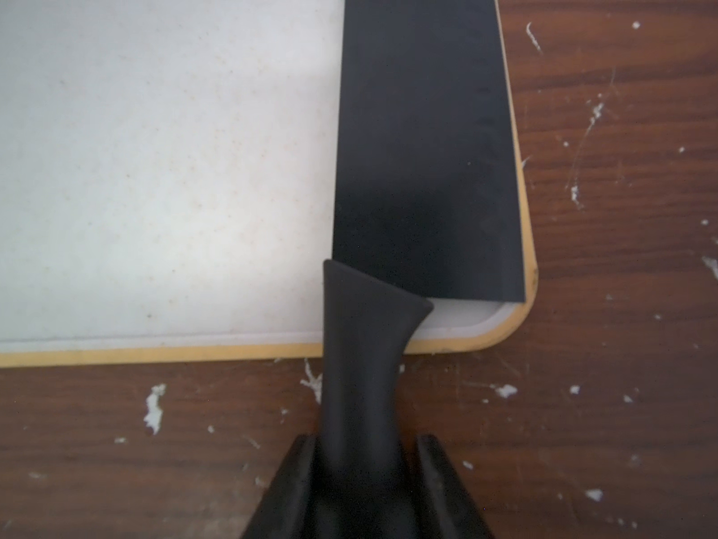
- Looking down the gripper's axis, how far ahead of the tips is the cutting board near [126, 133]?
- Roughly 0.072 metres.
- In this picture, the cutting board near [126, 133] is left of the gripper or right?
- Left.
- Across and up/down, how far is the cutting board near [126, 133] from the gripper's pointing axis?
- Left: 0.096 metres and up: 0.079 metres.
